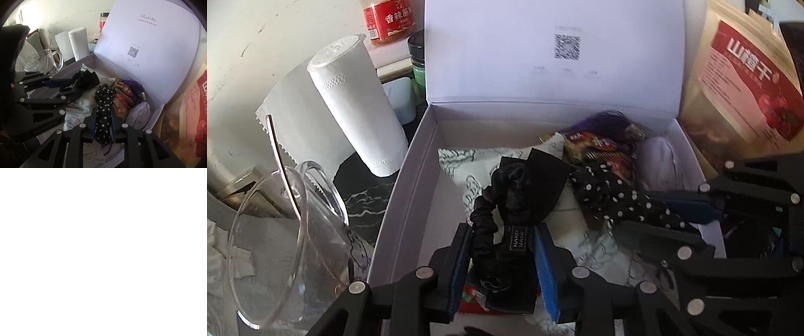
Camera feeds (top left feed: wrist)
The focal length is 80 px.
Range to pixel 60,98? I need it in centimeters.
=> around 9.5 cm
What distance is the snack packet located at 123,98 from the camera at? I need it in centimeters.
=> around 14.1 cm
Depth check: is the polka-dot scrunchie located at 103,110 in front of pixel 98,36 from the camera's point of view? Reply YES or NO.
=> YES
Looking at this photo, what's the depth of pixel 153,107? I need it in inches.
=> around 5.4 in
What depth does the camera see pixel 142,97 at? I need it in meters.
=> around 0.145 m
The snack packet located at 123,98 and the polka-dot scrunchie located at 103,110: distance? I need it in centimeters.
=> around 4.9 cm
